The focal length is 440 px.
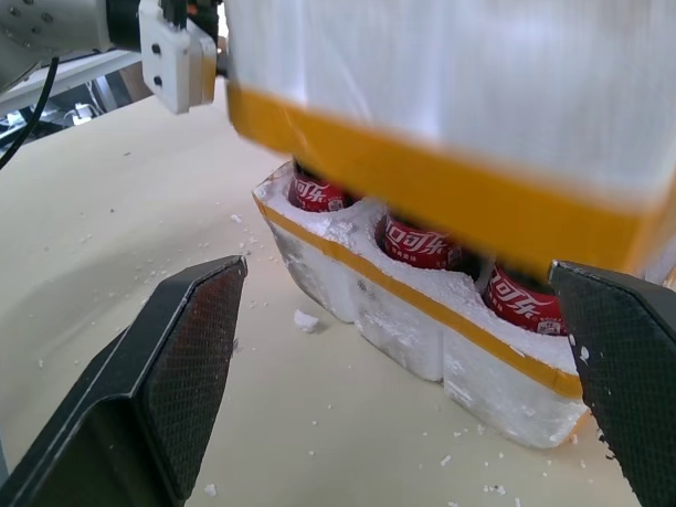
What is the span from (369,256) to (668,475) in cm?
19.2

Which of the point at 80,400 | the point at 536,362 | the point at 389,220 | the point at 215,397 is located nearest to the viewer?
the point at 80,400

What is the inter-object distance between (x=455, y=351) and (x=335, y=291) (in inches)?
4.11

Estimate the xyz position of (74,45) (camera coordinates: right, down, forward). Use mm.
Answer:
(-174, -138, 281)

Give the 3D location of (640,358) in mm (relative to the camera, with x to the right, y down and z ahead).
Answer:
(49, 17, 71)

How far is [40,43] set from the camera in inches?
11.00

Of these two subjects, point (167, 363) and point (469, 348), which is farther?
point (469, 348)

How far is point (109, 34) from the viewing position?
0.274m

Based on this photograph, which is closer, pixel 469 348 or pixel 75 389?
pixel 75 389

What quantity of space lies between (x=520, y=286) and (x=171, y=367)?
0.171m

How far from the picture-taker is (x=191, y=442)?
7.1 centimetres

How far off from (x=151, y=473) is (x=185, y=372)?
0.049ft

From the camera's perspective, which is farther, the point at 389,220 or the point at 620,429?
the point at 389,220

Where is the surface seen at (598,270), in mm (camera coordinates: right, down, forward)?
(56, 4, 93)

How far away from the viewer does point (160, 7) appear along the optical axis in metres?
0.237

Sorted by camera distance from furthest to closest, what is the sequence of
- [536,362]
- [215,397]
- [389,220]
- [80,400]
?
[389,220], [536,362], [215,397], [80,400]

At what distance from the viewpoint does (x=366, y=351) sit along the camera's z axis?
320 millimetres

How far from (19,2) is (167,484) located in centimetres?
31.9

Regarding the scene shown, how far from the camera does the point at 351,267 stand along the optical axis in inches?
10.60

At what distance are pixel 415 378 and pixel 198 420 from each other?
0.797 ft

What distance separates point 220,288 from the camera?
0.088m

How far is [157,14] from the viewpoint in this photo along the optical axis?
9.29 inches

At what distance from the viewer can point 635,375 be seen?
0.237ft
